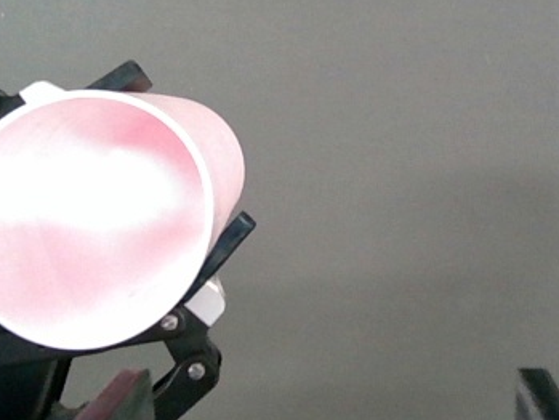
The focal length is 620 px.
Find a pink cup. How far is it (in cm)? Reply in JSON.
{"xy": [93, 201], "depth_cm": 21.1}
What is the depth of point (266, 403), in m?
0.624
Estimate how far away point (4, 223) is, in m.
0.185
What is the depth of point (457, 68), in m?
0.566
